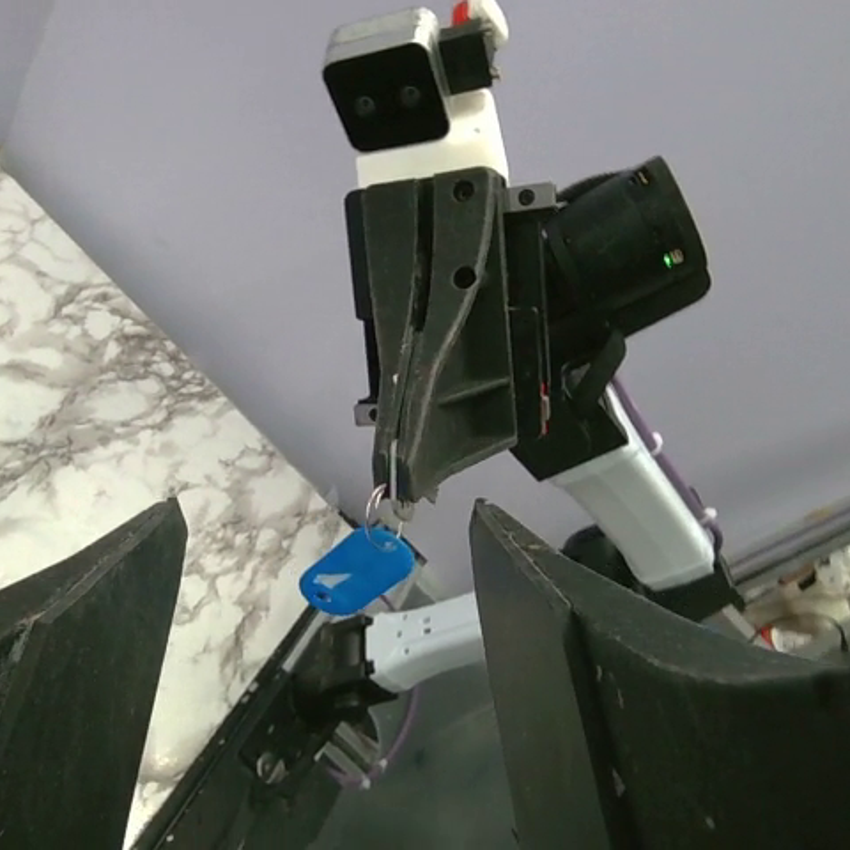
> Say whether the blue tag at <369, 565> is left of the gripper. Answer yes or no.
No.
